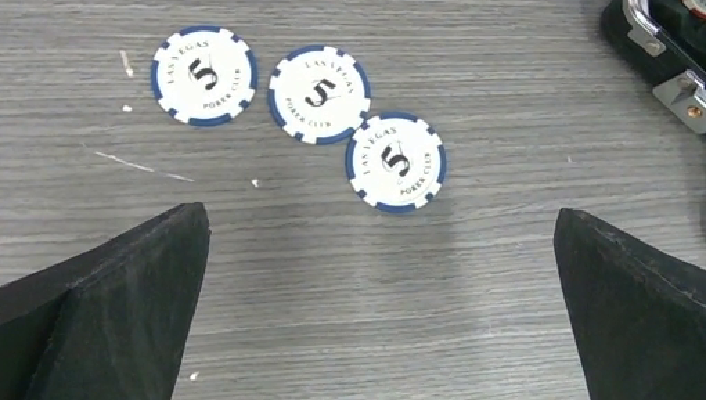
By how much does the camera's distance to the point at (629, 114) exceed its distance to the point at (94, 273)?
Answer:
146mm.
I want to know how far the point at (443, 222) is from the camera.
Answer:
238mm.
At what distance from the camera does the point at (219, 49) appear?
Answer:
233mm.
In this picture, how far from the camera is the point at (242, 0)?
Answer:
238mm.
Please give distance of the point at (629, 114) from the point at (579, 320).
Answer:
150mm.
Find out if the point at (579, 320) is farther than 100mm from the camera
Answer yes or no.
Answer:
Yes.
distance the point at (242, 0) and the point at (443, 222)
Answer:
120mm.
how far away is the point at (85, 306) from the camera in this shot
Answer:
96mm.
